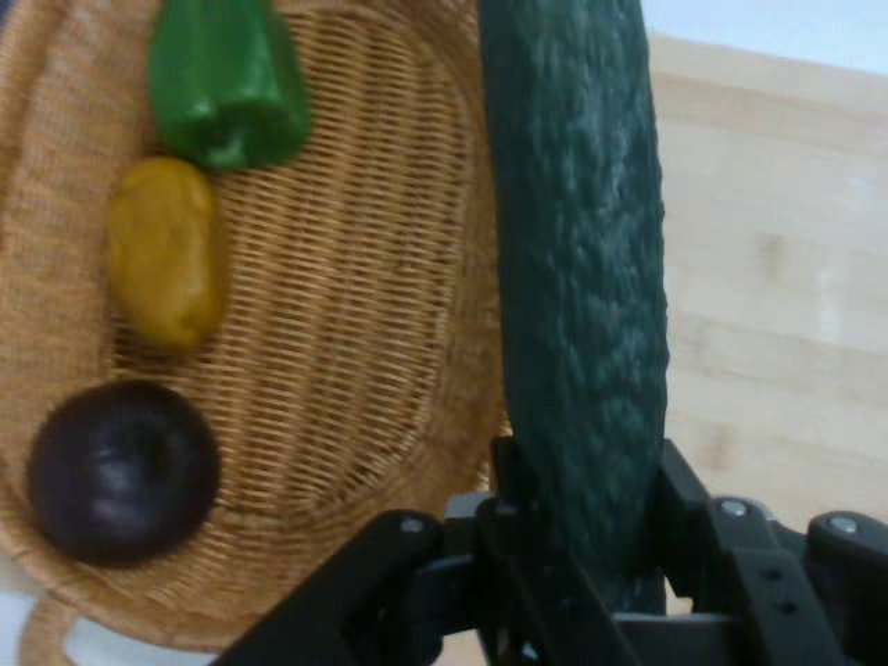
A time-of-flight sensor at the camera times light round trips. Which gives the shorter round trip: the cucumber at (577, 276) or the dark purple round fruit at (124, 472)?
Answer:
the cucumber
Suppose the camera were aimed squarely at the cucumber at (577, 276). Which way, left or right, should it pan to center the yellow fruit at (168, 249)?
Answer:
left
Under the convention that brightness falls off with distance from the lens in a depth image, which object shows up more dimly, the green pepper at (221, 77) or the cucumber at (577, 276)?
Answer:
the green pepper
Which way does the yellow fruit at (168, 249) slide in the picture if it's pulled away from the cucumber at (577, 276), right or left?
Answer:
left
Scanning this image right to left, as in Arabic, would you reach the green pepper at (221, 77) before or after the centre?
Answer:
after
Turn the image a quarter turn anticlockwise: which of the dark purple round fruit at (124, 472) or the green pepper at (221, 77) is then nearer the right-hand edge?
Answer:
the dark purple round fruit
